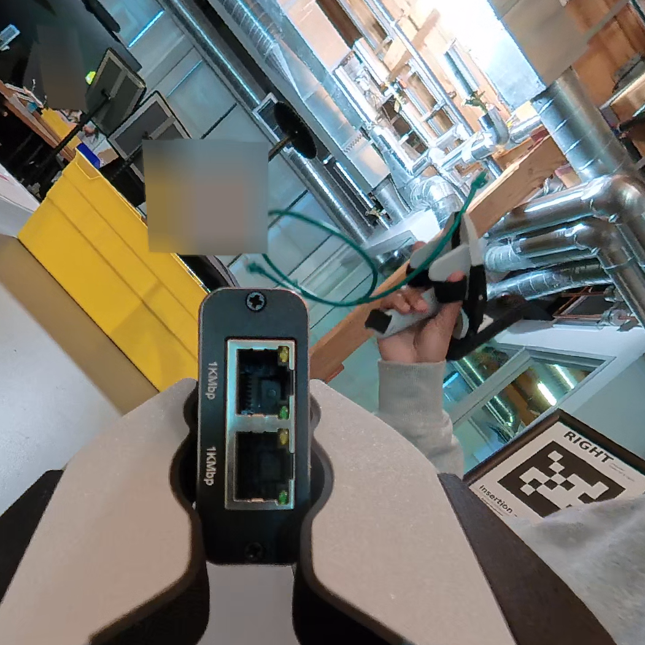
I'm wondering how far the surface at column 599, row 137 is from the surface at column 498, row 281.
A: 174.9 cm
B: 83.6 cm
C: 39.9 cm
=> A
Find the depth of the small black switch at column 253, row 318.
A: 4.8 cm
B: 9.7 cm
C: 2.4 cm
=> B
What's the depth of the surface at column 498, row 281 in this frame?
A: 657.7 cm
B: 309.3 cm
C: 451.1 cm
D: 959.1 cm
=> C
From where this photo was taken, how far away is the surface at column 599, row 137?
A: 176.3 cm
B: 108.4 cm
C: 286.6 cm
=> C
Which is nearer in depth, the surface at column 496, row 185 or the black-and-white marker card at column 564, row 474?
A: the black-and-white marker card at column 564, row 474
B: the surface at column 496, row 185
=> A
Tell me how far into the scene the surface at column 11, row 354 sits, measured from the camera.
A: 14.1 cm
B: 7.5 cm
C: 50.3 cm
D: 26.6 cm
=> D
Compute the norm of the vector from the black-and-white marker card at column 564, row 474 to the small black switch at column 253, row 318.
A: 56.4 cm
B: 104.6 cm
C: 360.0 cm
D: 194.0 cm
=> B
